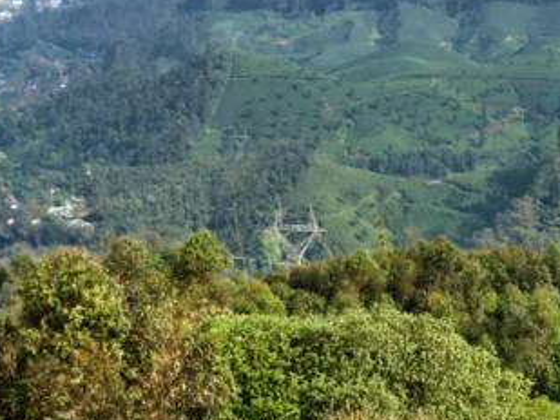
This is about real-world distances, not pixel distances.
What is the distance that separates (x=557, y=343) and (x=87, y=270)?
1044 inches

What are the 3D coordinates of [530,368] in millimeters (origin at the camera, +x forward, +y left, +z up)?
(34070, -7838, -4986)

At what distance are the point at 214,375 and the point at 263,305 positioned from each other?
19.6 metres

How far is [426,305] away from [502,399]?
2361 cm

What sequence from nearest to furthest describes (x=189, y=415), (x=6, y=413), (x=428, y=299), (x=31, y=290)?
(x=189, y=415) → (x=31, y=290) → (x=6, y=413) → (x=428, y=299)

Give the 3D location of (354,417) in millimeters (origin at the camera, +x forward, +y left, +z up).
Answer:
(5020, -340, -944)

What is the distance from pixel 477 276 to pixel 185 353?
1189 inches

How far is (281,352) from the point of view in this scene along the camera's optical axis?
44.1ft

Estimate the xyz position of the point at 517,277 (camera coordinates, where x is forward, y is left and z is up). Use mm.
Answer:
(43539, -9480, -2721)

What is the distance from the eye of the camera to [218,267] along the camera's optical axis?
90.0 feet

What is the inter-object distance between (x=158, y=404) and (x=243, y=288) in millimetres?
22521

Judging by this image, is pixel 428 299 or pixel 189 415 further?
pixel 428 299

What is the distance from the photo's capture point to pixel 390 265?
40.4 meters

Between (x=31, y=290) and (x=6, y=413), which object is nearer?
(x=31, y=290)

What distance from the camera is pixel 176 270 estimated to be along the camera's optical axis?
27.2 m

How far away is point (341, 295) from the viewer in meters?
35.9

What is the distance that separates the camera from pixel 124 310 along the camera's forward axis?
1299cm

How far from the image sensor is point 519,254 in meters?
44.8

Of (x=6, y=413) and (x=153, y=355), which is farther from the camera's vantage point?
(x=6, y=413)

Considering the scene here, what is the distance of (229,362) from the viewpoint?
12.9 metres

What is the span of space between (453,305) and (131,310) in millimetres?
25732

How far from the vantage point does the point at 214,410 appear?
11536 mm

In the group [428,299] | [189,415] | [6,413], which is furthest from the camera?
[428,299]
